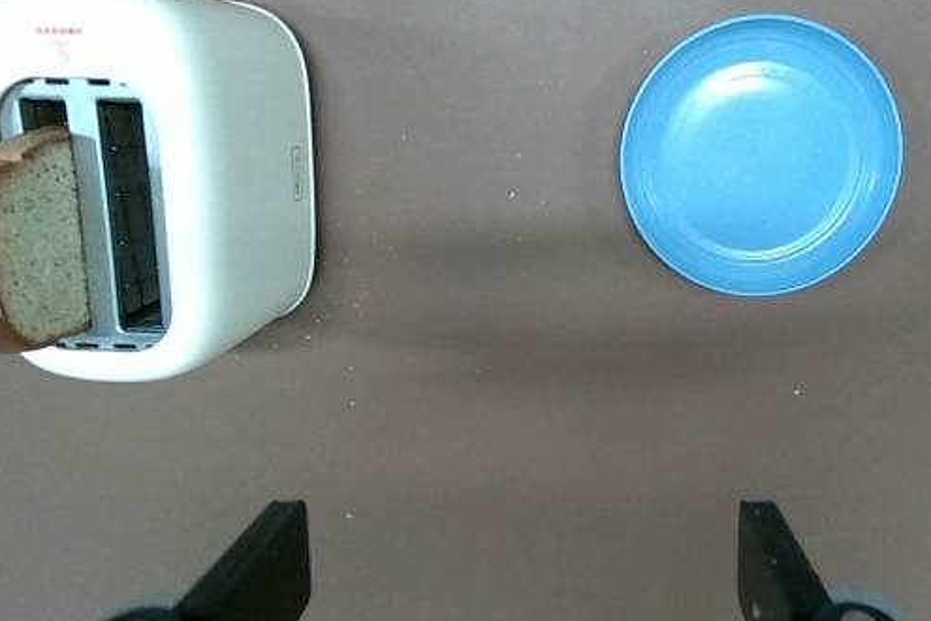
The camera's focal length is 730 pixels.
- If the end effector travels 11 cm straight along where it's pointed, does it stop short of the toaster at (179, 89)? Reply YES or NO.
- YES
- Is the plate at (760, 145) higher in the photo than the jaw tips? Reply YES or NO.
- YES
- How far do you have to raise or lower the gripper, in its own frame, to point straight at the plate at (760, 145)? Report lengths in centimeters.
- 9.8 cm up
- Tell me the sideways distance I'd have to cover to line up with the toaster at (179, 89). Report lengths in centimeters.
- 19.7 cm left
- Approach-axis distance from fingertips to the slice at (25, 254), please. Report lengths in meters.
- 0.196 m
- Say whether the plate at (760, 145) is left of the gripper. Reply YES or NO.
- NO
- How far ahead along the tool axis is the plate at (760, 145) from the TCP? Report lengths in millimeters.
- 375 mm
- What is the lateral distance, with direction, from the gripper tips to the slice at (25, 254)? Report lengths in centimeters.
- 26.0 cm left
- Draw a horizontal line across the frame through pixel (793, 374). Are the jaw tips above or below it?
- below
